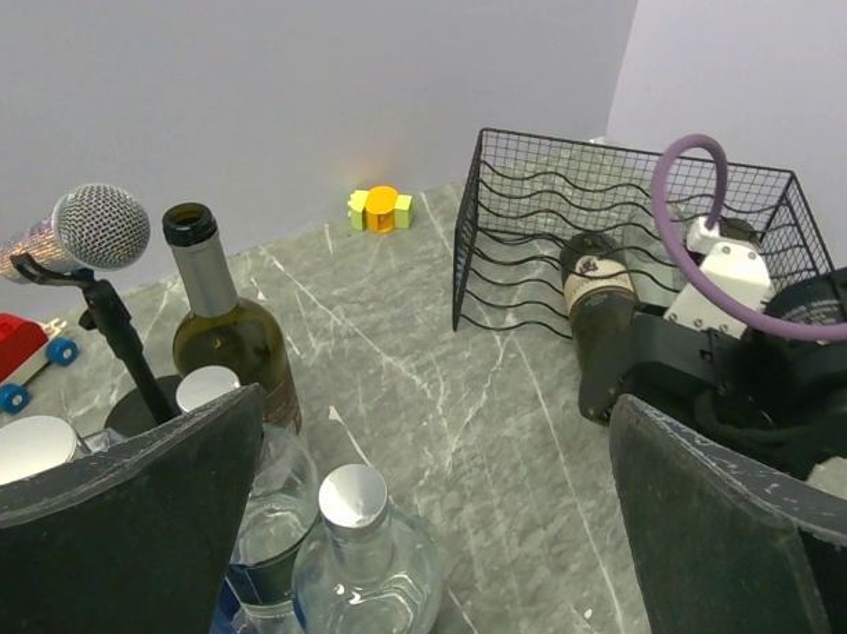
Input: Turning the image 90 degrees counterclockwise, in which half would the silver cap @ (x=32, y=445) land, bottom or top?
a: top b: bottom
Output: b
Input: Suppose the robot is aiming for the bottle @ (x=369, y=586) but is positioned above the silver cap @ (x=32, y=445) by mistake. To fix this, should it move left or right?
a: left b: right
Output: b
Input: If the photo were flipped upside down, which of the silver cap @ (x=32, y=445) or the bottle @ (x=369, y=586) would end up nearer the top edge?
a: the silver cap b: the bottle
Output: b
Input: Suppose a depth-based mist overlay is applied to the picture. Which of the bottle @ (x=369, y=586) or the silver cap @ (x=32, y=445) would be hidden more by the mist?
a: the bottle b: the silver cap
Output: a
